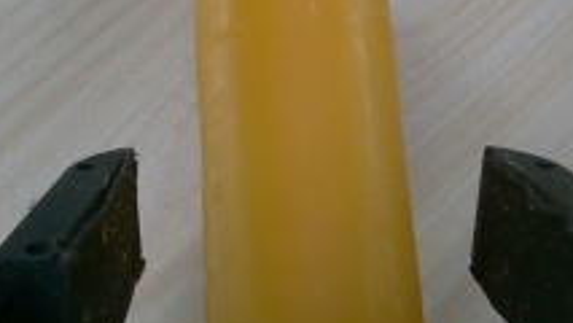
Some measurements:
When the spot at column 133, row 248 and the spot at column 445, row 211 are compared by camera distance, the farther is the spot at column 445, row 211.
Looking through the camera, the spot at column 186, row 308 is about 142 millimeters away.
The vector from the spot at column 499, row 106 to the spot at column 133, row 248 has a length of 105 millimeters.
The spot at column 160, row 257 has a depth from the camera of 144 millimeters.
The depth of the spot at column 439, row 52 is 157 millimeters.
In camera coordinates, the spot at column 421, row 103 has a depth of 154 millimeters.
